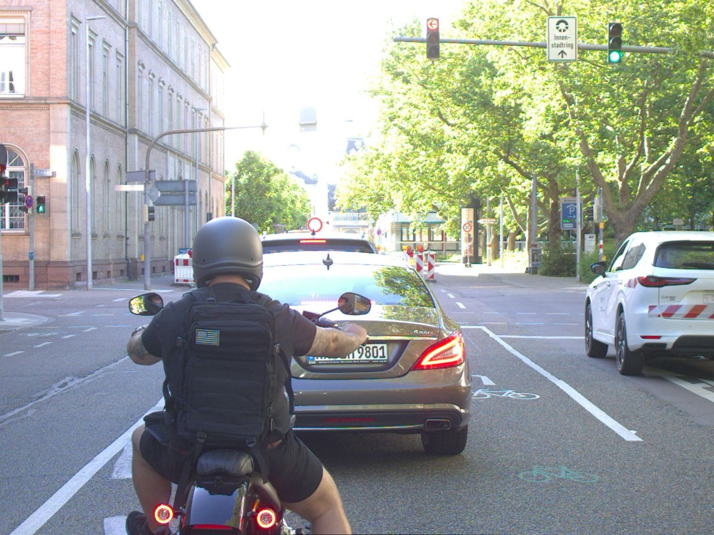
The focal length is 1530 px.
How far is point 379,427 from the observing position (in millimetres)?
9616

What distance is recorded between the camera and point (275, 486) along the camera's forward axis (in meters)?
5.10

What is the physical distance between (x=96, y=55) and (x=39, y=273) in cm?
797

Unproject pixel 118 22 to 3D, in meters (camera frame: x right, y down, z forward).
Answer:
(-8.68, -8.88, 55.80)

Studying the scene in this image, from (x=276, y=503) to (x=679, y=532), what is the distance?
11.9 ft

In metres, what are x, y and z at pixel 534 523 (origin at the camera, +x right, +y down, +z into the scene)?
(0.97, 1.39, 8.33)

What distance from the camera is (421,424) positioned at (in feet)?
31.5

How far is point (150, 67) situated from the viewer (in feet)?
200

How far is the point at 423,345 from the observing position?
9.80 metres

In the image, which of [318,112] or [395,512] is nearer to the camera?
[395,512]

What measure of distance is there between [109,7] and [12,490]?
150 feet

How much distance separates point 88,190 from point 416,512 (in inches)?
1705

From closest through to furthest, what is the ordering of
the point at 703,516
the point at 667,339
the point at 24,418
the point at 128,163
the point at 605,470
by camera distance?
1. the point at 703,516
2. the point at 605,470
3. the point at 24,418
4. the point at 667,339
5. the point at 128,163

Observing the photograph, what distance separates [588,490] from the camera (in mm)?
9344

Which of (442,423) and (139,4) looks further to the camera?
(139,4)

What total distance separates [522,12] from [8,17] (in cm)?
1724

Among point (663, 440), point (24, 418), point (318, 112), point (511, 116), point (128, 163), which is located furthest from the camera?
point (511, 116)

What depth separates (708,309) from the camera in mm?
16380

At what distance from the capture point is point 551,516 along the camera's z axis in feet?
28.0

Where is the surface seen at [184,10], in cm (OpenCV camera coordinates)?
(-816, -1209, 7219)

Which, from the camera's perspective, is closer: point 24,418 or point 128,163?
point 24,418

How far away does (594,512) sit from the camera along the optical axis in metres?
8.64

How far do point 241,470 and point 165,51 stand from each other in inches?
2435
